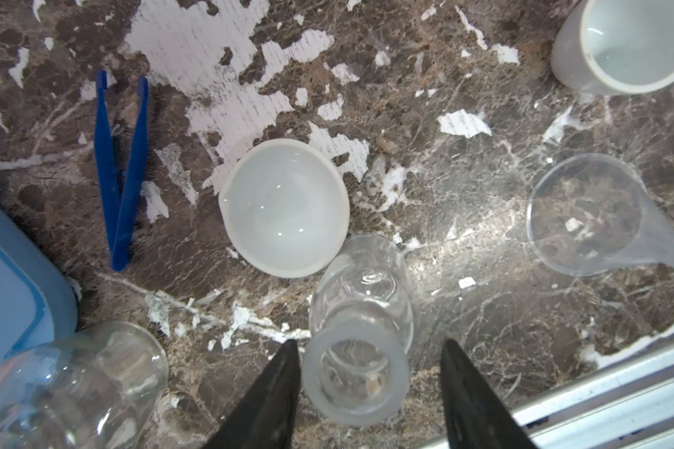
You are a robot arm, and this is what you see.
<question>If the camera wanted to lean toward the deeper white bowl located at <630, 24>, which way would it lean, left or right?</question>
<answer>Right.</answer>
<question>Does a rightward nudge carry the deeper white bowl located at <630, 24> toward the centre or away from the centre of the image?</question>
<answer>Away from the centre.</answer>
